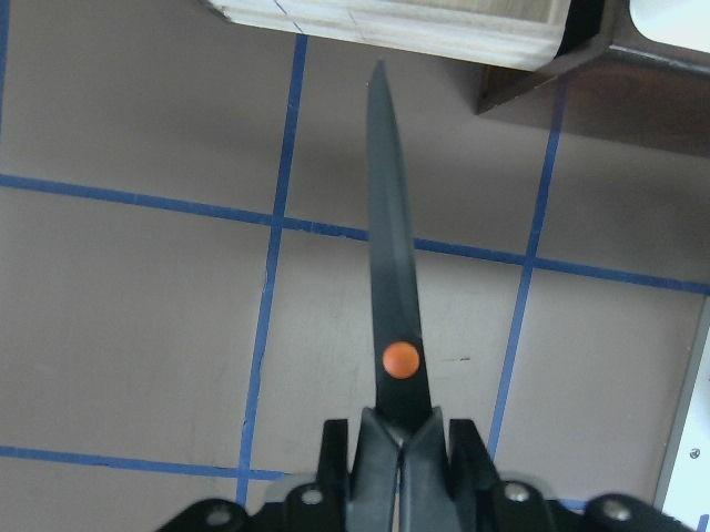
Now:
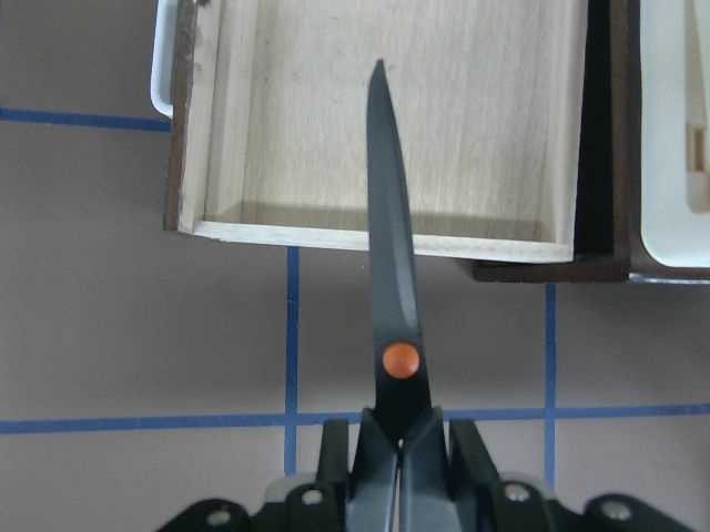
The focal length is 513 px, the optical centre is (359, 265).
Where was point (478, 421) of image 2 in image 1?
[457, 257]
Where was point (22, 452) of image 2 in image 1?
[27, 210]
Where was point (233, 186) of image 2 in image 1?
out of view
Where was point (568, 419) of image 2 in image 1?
[546, 270]
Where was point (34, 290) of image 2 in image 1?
[46, 57]
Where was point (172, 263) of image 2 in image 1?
[179, 50]
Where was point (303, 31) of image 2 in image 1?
out of view
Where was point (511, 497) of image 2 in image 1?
on the gripper
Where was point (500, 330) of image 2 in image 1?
[494, 172]
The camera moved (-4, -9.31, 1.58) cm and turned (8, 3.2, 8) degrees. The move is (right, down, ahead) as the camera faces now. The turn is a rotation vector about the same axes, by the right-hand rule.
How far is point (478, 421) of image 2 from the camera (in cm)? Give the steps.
Match in image 1: (457, 257)
Lens distortion: small
Without the rotation = (457, 257) rotated by (-8, -3.2, -8) degrees = (431, 317)
Shift in y = 317 - 421 = -104 px
Pixels from centre = 317 - 265 = 52 px
Depth = (focal length * move down - pixels from centre * move ahead) / shift = (513 * (-9.31) - 52 * 1.58) / (-104) = (-4776.03 - 82.16) / (-104) = -4858.19 / (-104) = 46.7 cm
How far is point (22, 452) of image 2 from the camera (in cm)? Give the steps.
Match in image 1: (27, 210)
Lens distortion: small
Without the rotation = (27, 210) rotated by (-8, -3.2, -8) degrees = (-15, 332)
Shift in y = 332 - 452 = -120 px
Pixels from centre = 332 - 265 = 67 px
Depth = (focal length * move down - pixels from centre * move ahead) / shift = (513 * (-9.31) - 67 * 1.58) / (-120) = (-4776.03 - 105.86) / (-120) = -4881.89 / (-120) = 40.7 cm
